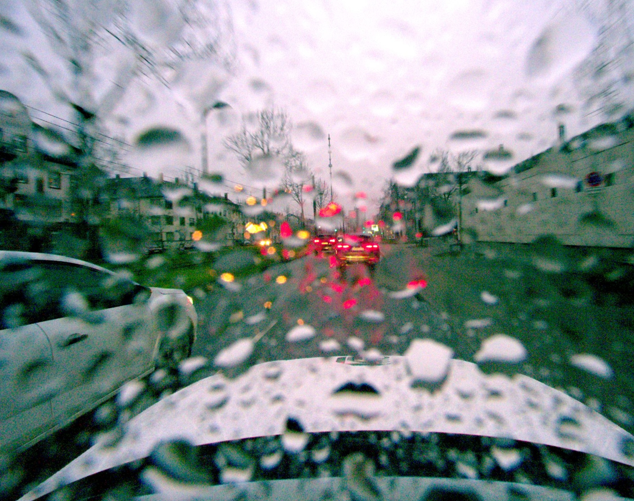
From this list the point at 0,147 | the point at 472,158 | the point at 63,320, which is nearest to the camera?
the point at 63,320

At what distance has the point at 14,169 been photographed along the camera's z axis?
39.9 meters

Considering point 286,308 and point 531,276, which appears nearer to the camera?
point 286,308

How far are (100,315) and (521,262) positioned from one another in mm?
13305

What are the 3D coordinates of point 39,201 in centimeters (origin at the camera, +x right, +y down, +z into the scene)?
(-3153, -575, 4216)

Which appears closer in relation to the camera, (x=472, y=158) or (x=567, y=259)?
(x=567, y=259)

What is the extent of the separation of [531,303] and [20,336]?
6907mm

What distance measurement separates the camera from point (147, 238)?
66129mm

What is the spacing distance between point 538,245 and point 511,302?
18310 mm

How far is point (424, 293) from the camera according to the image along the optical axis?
7864mm

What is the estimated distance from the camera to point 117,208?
66.9 metres

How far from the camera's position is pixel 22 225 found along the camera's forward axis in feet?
133

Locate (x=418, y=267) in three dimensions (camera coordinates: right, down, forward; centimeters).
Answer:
(442, 70, 1361)

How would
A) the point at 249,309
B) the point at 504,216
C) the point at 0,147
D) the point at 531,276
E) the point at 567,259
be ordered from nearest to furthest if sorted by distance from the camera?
the point at 249,309 → the point at 531,276 → the point at 567,259 → the point at 504,216 → the point at 0,147

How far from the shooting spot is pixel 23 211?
134ft

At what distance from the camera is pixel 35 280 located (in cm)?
255

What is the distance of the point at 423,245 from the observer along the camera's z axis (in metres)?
30.8

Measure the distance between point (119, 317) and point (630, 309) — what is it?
6894mm

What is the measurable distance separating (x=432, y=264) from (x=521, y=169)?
1626 centimetres

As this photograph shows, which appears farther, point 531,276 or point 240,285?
point 240,285

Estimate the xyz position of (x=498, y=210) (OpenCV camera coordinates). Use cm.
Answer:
(1662, -358, 2762)

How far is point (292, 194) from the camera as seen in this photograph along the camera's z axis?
3304 centimetres

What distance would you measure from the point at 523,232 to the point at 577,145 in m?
13.8
